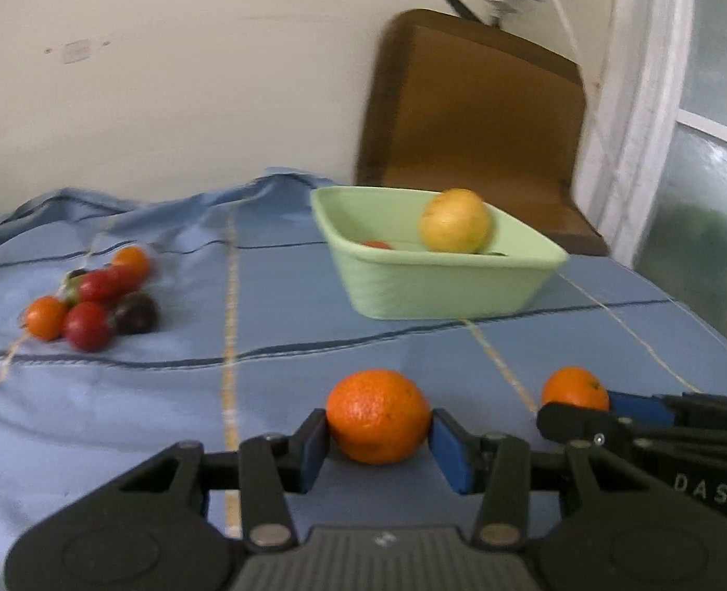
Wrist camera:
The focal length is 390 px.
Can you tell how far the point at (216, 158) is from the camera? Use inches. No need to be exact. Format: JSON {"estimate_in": 16}
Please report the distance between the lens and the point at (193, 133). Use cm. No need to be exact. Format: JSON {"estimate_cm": 37}
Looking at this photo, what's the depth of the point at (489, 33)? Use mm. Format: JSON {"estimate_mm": 385}
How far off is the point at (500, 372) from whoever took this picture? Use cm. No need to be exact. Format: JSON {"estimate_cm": 21}
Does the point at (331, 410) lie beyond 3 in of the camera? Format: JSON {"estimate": true}
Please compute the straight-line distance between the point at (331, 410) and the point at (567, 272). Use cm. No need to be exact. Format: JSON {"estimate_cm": 33}
